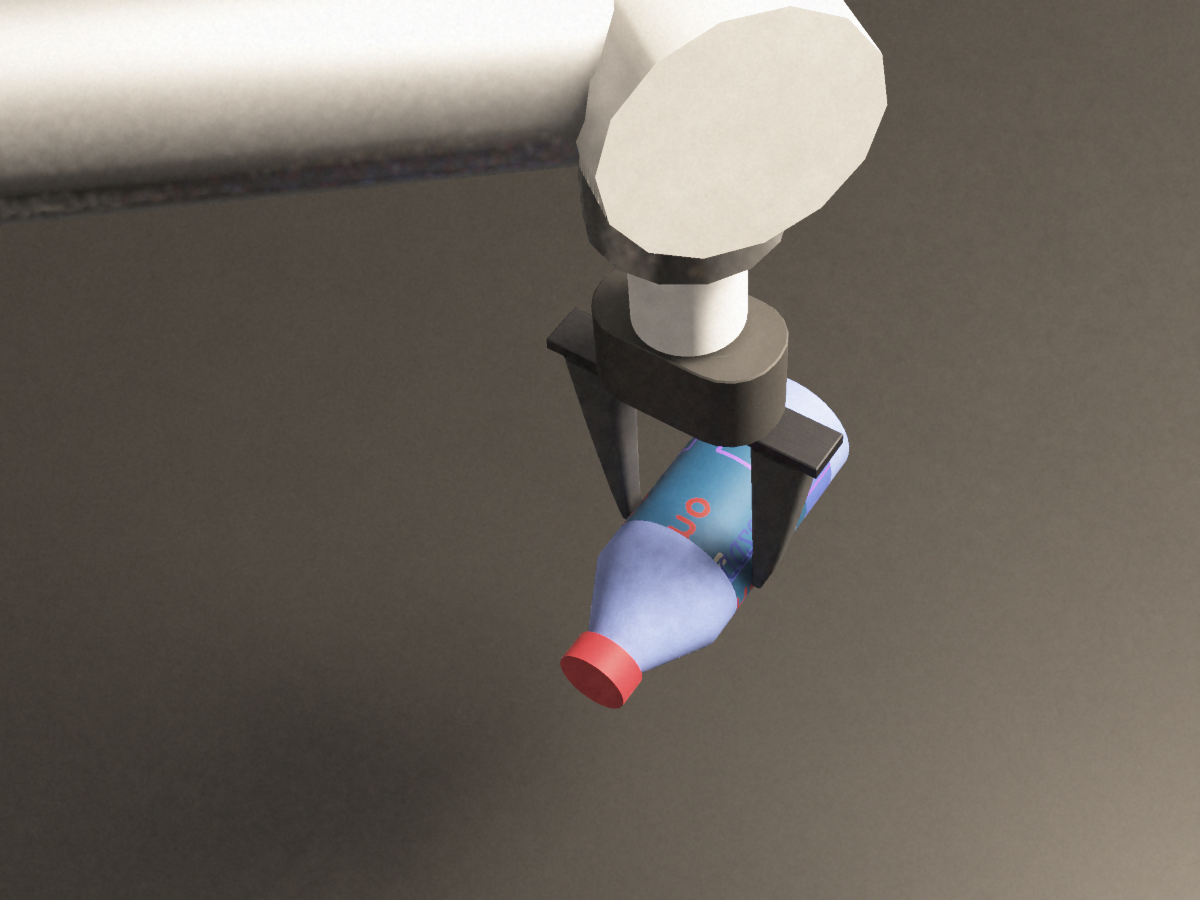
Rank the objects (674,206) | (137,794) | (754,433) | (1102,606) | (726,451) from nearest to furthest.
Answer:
(674,206) → (754,433) → (726,451) → (137,794) → (1102,606)

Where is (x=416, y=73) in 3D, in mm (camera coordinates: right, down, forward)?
(-47, -97, 455)

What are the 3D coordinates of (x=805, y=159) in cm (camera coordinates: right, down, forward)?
(5.8, -8.3, 50.3)

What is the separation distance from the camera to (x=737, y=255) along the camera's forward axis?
1.794ft

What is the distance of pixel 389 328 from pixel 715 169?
63.3cm

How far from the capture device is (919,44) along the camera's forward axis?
128.8 centimetres

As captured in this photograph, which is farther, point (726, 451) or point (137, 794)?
point (137, 794)

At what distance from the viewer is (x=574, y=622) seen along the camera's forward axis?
97.0 centimetres

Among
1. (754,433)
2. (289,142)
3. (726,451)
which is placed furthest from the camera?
(726,451)

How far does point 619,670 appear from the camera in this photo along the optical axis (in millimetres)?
680

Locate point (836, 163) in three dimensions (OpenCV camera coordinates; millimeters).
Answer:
(68, -82, 509)

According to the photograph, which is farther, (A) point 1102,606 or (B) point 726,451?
(A) point 1102,606

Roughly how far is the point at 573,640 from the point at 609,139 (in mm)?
526

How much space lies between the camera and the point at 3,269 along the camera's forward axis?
1.132 m

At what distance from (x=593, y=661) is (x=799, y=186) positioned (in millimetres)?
237

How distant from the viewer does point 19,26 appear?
0.420 meters

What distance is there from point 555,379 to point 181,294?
24.7cm

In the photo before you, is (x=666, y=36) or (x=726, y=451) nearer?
(x=666, y=36)

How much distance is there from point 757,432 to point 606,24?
0.191 m

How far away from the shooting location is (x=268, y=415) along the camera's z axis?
105.9cm

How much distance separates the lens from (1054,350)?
110.1 centimetres

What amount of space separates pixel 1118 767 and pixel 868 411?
0.263m

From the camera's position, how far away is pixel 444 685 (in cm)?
94.3
